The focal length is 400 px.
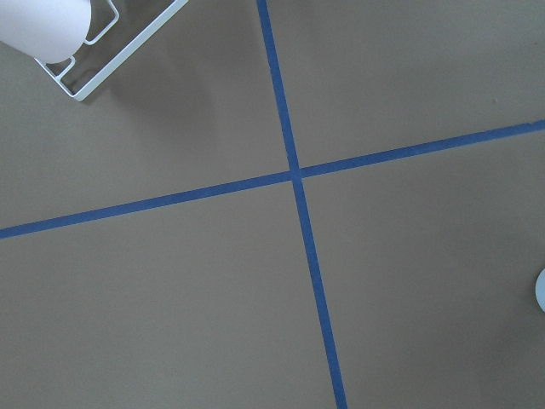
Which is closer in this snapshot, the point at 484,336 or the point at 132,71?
the point at 484,336

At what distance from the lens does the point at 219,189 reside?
397 mm

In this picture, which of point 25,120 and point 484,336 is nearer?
point 484,336

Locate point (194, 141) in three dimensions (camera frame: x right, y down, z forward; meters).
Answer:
(-0.079, -0.066, 0.401)

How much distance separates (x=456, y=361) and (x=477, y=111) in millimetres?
243

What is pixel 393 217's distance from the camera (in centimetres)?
38.7

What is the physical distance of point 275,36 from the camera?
0.40 meters

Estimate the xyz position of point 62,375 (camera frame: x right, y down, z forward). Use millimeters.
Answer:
(-211, 169, 396)

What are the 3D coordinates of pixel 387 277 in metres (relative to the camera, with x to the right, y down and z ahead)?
(0.111, 0.068, 0.384)

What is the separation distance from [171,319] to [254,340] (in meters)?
0.09

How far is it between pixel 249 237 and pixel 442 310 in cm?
19.9

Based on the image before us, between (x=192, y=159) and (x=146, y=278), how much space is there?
5.01 inches

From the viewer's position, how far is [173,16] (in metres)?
0.41

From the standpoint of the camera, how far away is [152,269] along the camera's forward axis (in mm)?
397

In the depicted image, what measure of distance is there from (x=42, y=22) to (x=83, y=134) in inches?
5.18

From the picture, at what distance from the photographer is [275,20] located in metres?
0.40

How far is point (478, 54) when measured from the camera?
39.0 centimetres

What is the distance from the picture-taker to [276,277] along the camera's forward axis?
1.279 feet

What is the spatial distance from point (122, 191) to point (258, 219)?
5.58 inches

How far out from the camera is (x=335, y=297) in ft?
1.27
